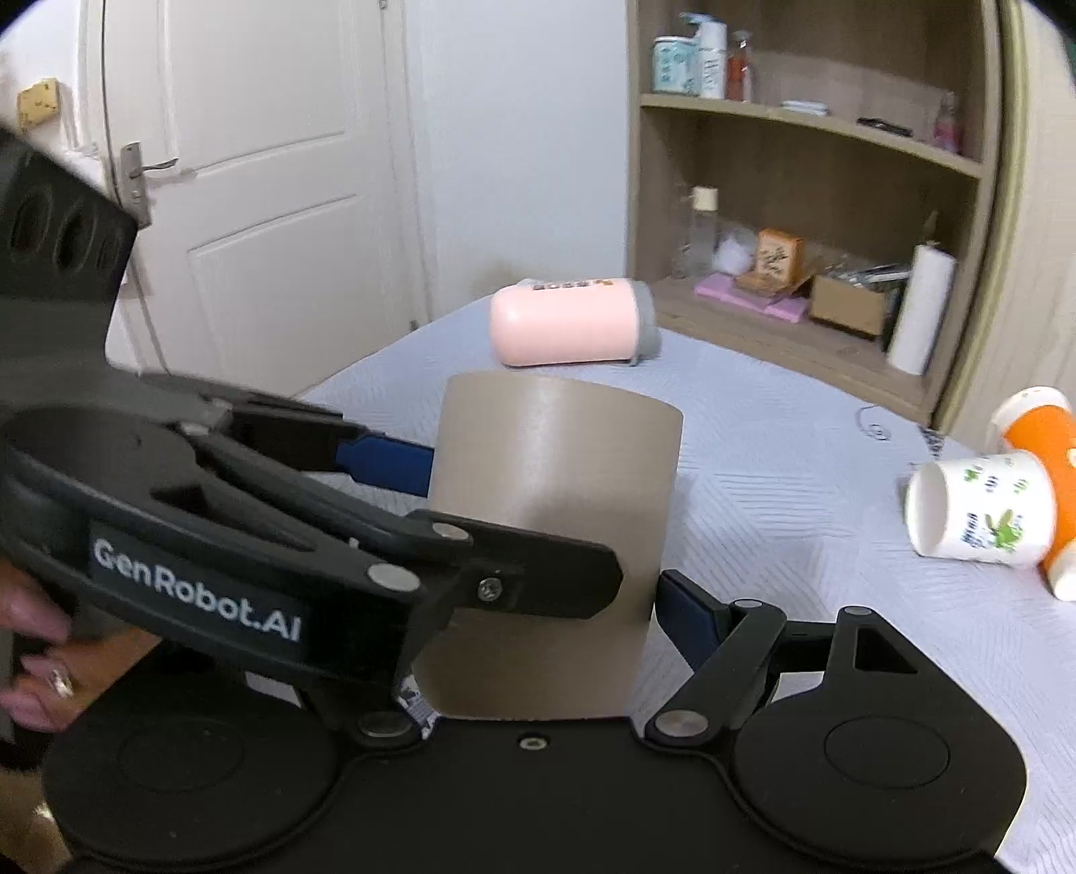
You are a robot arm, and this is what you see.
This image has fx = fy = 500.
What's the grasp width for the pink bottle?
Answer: 2 inches wide.
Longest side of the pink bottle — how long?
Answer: That's around 5 inches.
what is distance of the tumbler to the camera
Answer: Maybe 4 inches.
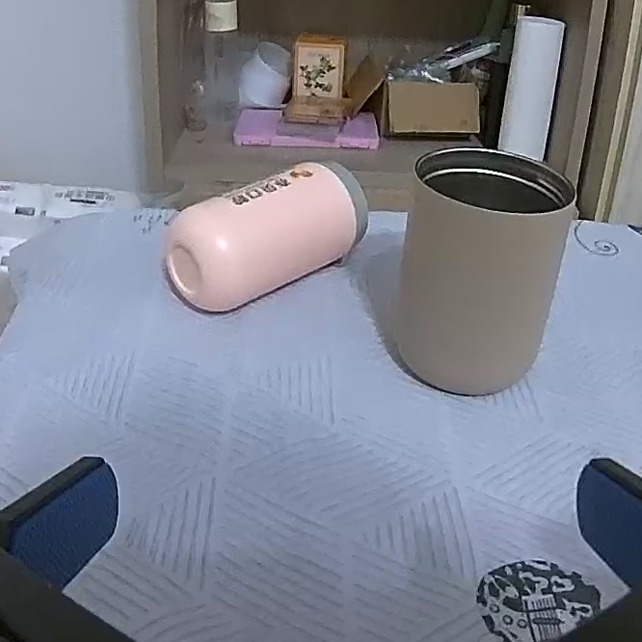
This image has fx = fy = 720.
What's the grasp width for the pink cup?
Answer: 2 inches wide.
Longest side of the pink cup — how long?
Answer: That's around 5 inches.
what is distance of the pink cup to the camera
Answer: Maybe 15 inches.
